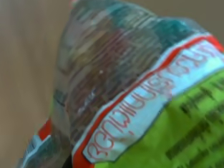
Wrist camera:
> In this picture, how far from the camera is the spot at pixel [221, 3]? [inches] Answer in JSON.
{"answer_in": 14.3}
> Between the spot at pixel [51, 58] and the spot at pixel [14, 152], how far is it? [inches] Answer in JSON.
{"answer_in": 6.6}
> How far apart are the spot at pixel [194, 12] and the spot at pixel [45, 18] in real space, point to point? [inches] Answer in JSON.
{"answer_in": 10.0}
